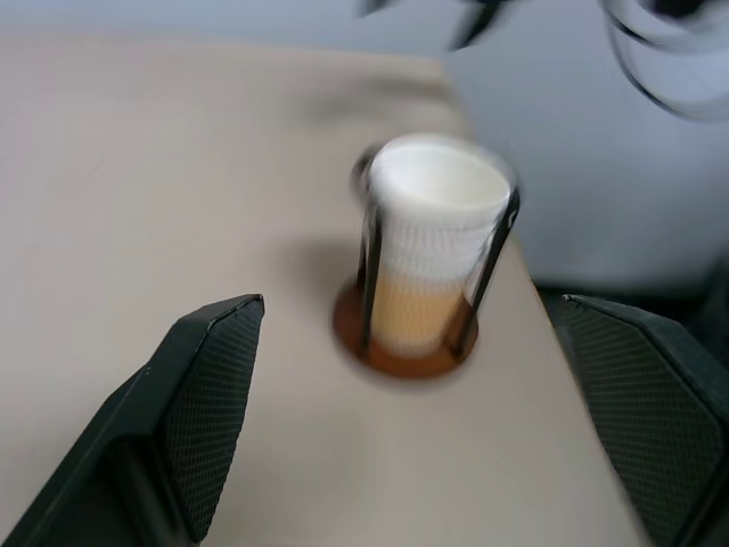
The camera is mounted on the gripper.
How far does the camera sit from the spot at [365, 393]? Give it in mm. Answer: 283 mm
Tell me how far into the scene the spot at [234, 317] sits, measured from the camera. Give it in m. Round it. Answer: 0.08 m
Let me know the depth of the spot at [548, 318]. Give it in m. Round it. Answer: 0.34 m
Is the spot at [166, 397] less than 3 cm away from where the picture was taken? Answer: no
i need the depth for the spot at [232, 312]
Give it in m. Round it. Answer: 0.08 m
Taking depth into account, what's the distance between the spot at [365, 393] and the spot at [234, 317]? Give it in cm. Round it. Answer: 21 cm
